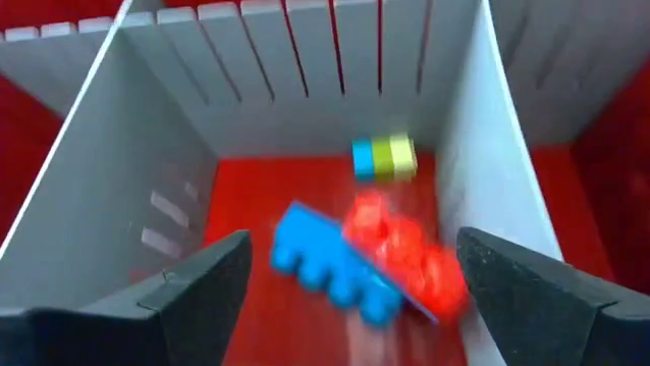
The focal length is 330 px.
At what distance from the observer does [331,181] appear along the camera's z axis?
33.4 centimetres

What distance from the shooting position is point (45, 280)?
179 mm

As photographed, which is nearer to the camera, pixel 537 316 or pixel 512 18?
pixel 537 316

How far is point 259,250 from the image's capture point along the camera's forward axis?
31.2 cm

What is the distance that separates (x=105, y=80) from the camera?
0.732 ft

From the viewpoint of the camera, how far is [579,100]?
267 mm

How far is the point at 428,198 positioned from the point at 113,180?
0.259 meters

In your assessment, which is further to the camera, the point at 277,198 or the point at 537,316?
the point at 277,198

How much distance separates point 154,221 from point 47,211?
0.300ft

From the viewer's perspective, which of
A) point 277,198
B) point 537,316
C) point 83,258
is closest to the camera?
point 537,316

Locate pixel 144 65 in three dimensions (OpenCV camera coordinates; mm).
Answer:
(-139, -90, 253)

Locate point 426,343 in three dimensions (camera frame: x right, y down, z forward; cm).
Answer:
(8.0, 12.6, 25.6)

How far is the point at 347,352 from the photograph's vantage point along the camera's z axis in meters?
0.262

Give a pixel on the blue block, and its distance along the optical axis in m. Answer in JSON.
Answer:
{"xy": [330, 267], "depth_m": 0.267}

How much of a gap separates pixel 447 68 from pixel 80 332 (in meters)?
0.259

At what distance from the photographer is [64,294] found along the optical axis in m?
0.188

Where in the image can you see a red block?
[400,254]

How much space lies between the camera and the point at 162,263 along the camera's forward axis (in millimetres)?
271

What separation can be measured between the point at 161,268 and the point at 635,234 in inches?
14.60
